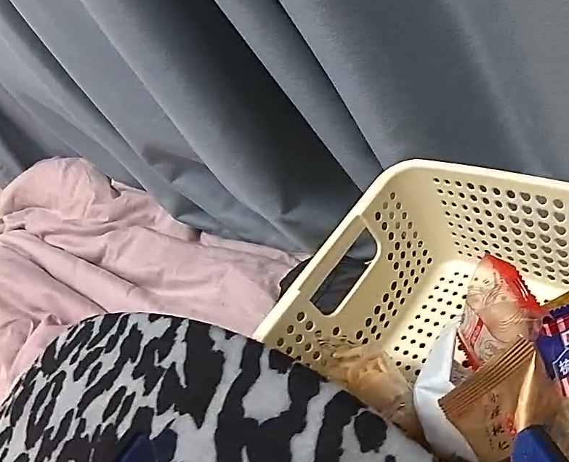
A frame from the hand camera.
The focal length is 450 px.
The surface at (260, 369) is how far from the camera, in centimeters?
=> 20.2
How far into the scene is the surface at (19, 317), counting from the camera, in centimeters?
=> 64.0
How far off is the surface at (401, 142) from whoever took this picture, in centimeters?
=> 33.2
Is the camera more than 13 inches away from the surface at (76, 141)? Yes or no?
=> Yes
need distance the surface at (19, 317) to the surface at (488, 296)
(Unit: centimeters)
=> 70.4
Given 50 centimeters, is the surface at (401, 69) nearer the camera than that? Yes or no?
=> Yes
